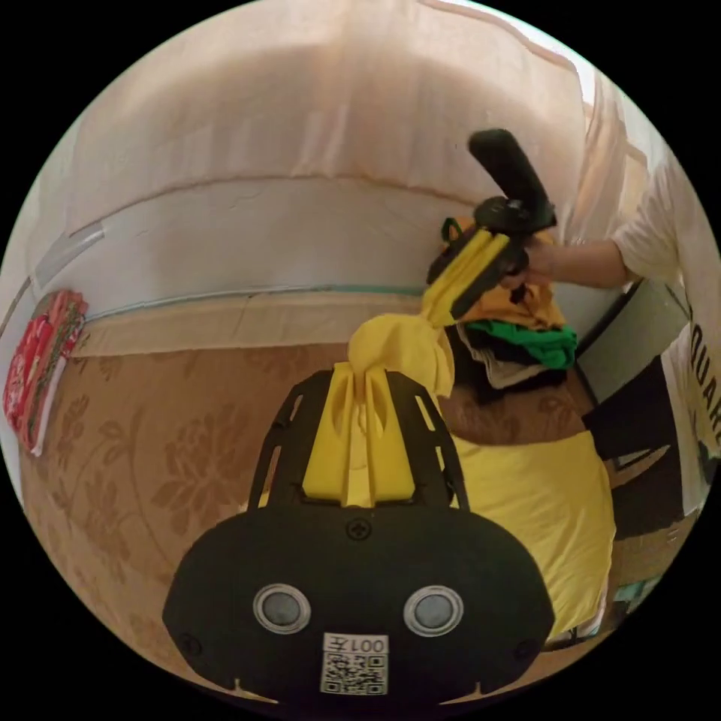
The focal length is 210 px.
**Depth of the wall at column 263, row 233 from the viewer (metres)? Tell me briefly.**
0.407 m, roughly.

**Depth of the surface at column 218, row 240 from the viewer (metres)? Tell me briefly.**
0.392 m, roughly.

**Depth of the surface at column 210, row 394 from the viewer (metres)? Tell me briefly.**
0.343 m, roughly.

